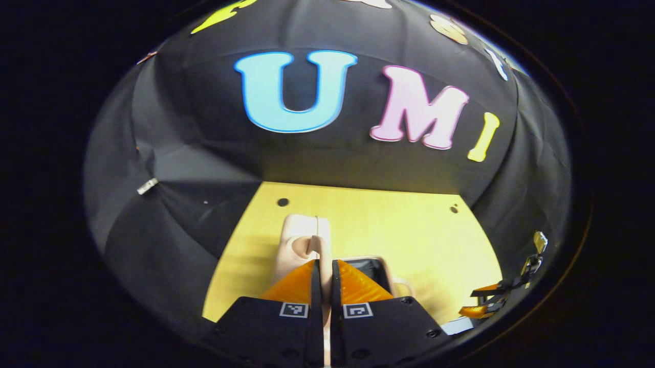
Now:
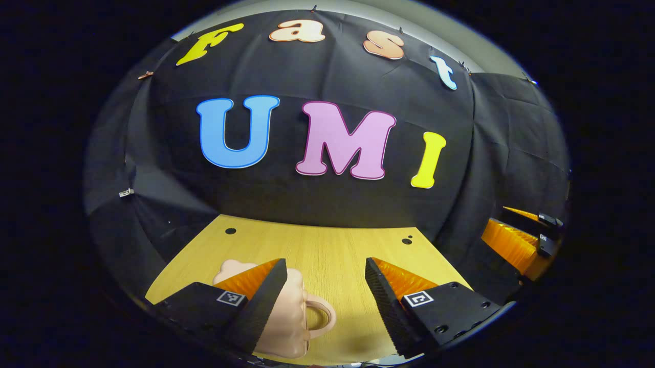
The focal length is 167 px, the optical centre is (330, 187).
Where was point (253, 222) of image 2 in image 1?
[306, 188]
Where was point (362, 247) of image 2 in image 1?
[418, 213]
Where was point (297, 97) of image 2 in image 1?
[377, 58]
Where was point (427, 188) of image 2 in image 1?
[478, 161]
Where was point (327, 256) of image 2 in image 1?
[392, 224]
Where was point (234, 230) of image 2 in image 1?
[287, 200]
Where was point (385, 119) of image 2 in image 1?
[460, 95]
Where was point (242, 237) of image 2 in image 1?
[299, 208]
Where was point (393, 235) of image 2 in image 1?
[442, 203]
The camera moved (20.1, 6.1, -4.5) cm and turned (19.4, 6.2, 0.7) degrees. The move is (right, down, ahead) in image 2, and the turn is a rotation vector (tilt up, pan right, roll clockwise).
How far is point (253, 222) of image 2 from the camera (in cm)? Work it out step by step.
Match in image 1: (306, 188)
Lens distortion: too large to triangulate
Estimated depth ≈ 76.9 cm
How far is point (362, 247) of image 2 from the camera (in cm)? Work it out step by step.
Match in image 1: (418, 213)
Lens distortion: too large to triangulate
Estimated depth ≈ 67.9 cm
